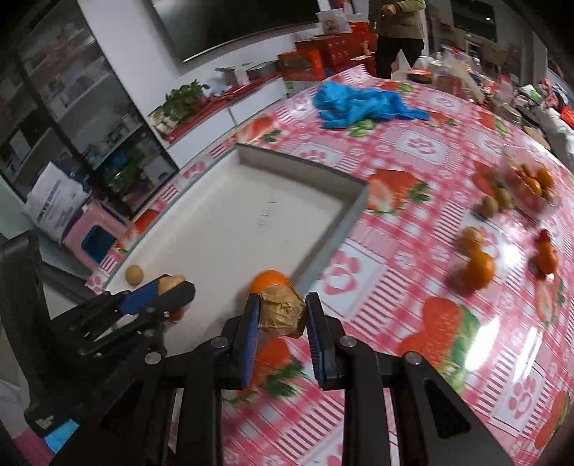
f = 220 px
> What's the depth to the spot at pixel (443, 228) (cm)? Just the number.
19
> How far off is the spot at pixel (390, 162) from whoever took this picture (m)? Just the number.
0.26
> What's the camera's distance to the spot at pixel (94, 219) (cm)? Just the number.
81
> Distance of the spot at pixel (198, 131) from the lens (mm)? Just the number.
1340
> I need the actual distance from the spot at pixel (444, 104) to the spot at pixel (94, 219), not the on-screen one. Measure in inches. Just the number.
56
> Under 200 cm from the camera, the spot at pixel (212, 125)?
Yes.
